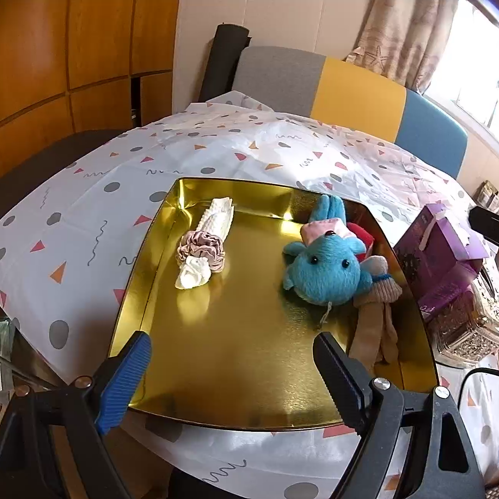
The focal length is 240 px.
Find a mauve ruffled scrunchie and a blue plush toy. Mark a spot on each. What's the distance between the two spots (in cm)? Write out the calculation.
Mauve ruffled scrunchie: pixel (201, 251), depth: about 22.7 cm
Blue plush toy: pixel (326, 269), depth: about 20.8 cm
Offset in the image plane: about 11.9 cm
Depth offset = 22.7 - 20.8 = 1.9 cm
Total distance = sqrt(offset in the image plane^2 + depth offset^2) = sqrt(11.9^2 + 1.9^2) = 12.1 cm
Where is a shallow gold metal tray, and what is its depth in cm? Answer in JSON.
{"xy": [233, 376], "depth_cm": 18.9}
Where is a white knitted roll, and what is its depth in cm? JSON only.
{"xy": [212, 227], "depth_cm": 24.0}
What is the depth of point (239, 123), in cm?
59.5
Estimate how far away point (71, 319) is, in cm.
20.3
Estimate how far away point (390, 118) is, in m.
0.67
